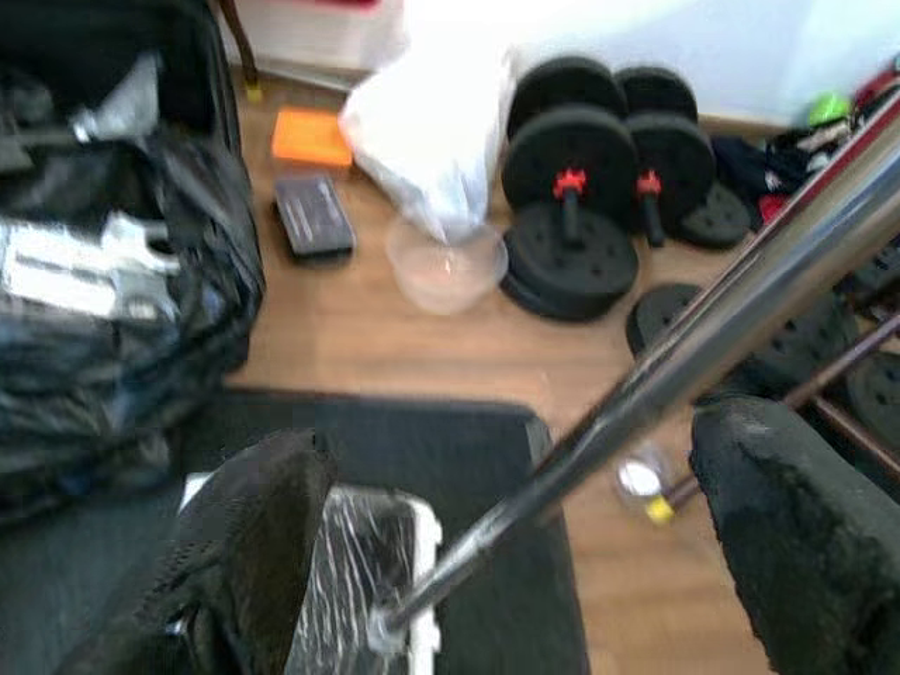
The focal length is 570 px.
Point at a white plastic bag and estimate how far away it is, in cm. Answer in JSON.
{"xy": [423, 125], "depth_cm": 84.9}
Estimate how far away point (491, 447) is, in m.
0.669
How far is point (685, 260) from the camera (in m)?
0.975
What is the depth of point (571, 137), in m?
0.829
